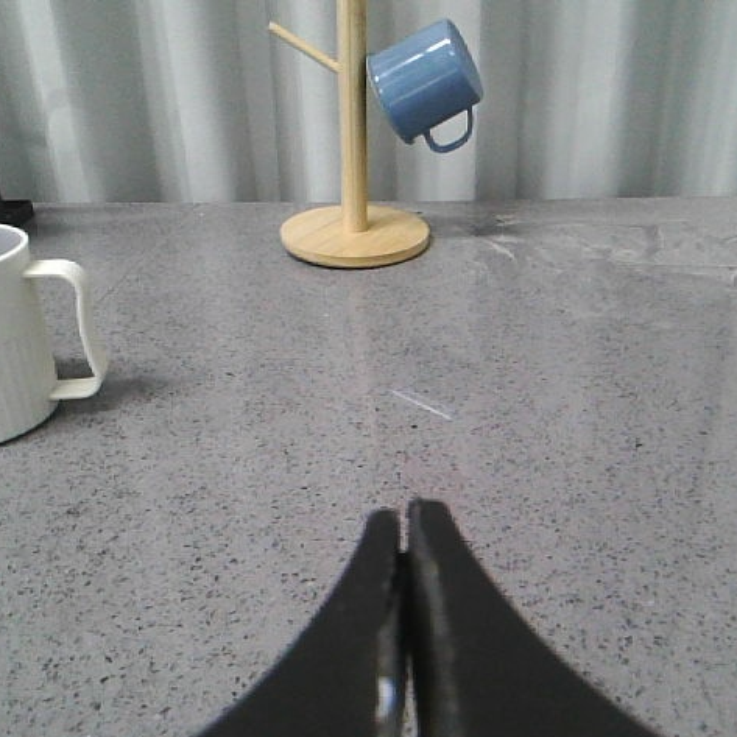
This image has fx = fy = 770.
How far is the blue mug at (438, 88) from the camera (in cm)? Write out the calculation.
Real span ≈ 7.6 cm
Endpoints: (387, 114), (476, 70)
Span in the image = √((476 − 387)² + (114 − 70)²) = 99 px
Distance = focal length × real span ÷ span in the image = 770 × 7.6 ÷ 99 = 59.1 cm
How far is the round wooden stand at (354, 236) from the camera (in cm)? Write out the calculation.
Real span ≈ 12.4 cm
Endpoints: (281, 236), (429, 236)
Span in the image = 429 − 281 = 148 px
Distance = focal length × real span ÷ span in the image = 770 × 12.4 ÷ 148 = 64.5 cm
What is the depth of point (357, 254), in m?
0.61
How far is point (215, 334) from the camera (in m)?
0.51
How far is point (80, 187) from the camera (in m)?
0.79
